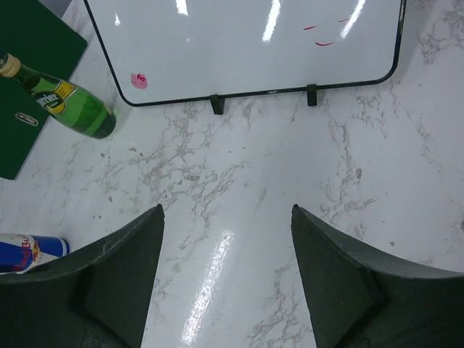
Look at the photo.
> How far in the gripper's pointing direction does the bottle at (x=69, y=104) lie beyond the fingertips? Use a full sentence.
For the fingertips to be even with the bottle at (x=69, y=104), the arm must advance 10.7 inches.
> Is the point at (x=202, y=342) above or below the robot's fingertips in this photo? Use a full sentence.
The point at (x=202, y=342) appears below the robot's fingertips in the photo.
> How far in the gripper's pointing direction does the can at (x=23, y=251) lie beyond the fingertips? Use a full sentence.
For the fingertips to be even with the can at (x=23, y=251), the arm must advance 3.6 inches.
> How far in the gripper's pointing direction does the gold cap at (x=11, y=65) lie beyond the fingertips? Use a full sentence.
For the fingertips to be even with the gold cap at (x=11, y=65), the arm must advance 9.9 inches.
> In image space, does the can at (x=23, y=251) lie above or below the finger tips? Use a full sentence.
In the image, the can at (x=23, y=251) is below the finger tips.
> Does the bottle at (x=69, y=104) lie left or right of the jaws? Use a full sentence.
With the gripper as reference, the bottle at (x=69, y=104) sits to the left.
